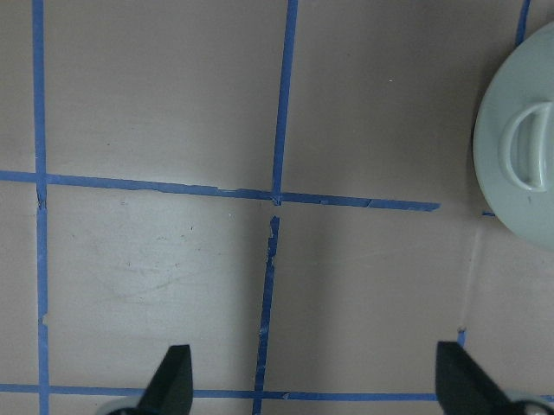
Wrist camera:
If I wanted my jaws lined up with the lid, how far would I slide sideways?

right by 17.3 centimeters

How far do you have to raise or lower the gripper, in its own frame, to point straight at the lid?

up by 10.4 centimeters

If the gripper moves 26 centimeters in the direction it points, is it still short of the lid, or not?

no

